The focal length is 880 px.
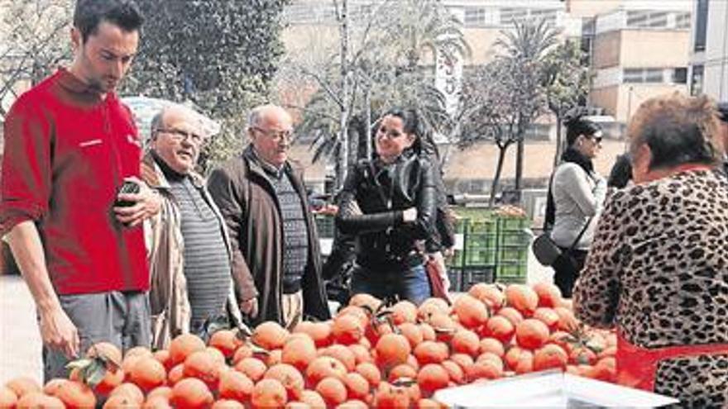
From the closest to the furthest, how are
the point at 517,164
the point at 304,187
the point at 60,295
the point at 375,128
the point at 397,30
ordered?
the point at 60,295 → the point at 304,187 → the point at 375,128 → the point at 397,30 → the point at 517,164

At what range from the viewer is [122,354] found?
7.35 ft

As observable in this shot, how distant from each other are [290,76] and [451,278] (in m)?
22.7

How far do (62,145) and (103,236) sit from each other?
27cm

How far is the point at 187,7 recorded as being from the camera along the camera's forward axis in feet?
72.2

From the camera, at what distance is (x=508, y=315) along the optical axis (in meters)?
2.22

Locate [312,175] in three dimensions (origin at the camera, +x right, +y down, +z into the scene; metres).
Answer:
(-2.22, -1.24, 37.81)

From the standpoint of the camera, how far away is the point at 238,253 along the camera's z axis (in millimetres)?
3205

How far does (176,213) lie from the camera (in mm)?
2865

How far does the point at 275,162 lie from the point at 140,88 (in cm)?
1798

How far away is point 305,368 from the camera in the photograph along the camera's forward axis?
1.84 meters

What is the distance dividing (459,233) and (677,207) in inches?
259

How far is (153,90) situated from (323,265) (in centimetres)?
1715

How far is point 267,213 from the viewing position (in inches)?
130

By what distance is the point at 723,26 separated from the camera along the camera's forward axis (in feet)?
97.0

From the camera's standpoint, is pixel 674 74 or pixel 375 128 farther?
pixel 674 74

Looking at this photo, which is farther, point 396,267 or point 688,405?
point 396,267

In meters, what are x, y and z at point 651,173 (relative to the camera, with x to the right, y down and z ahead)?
(0.63, -0.07, 1.95)

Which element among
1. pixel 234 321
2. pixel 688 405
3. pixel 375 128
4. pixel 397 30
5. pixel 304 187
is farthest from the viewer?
pixel 397 30

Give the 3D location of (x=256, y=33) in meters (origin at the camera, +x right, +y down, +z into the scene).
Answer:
(-2.84, -4.54, 23.39)

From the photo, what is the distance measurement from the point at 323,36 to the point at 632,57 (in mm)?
20940

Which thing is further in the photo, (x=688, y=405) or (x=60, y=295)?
(x=60, y=295)

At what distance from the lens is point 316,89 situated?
31188 millimetres
